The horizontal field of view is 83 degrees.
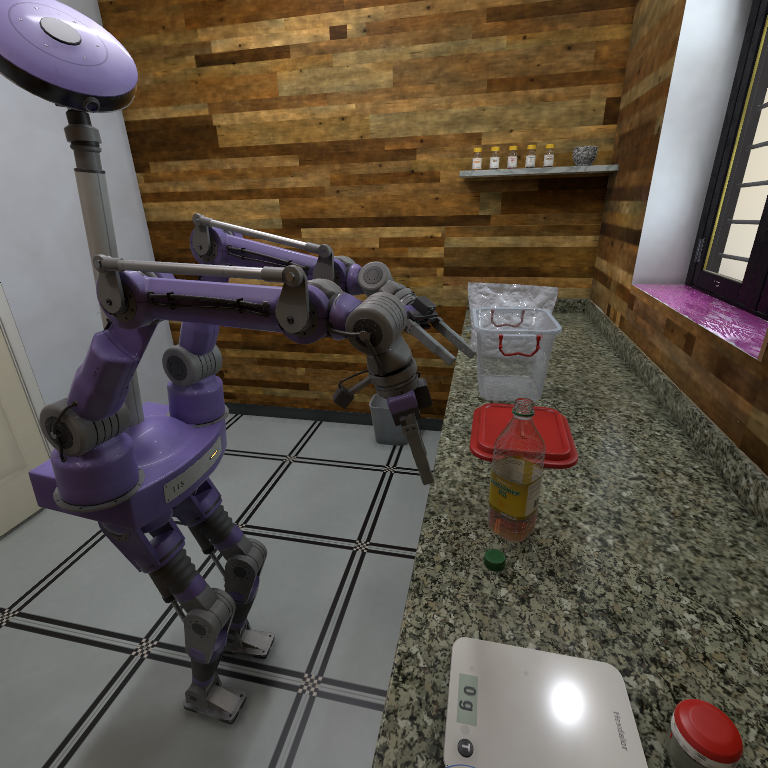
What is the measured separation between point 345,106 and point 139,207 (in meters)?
1.44

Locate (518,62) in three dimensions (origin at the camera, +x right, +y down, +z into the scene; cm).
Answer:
(63.5, -151.8, 205.1)

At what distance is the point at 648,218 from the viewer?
1.62m

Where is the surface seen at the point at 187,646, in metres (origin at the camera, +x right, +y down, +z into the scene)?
(-0.534, 0.713, 1.181)

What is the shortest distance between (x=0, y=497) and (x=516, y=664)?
2.46 metres

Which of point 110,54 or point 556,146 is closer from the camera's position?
point 110,54

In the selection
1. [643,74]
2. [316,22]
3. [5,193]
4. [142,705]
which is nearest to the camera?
[142,705]

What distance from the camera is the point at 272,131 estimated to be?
2.41m

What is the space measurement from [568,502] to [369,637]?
993 mm

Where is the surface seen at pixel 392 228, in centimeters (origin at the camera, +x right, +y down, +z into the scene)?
(4.8, -88.2, 246.5)

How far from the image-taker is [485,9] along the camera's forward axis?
2003 millimetres

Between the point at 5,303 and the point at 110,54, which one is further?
the point at 5,303

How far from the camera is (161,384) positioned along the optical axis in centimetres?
300.2

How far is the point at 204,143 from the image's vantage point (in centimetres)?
251.2

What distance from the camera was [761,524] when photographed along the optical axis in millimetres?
837

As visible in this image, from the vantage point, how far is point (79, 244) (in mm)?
2332

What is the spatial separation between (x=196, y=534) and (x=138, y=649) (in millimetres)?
580

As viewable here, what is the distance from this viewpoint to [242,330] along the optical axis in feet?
9.61

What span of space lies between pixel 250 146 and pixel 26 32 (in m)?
1.90

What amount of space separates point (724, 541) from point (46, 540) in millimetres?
2555

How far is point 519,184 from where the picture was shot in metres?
2.24

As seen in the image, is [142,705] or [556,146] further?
[556,146]

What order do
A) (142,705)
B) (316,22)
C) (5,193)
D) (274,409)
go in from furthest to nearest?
1. (274,409)
2. (316,22)
3. (5,193)
4. (142,705)
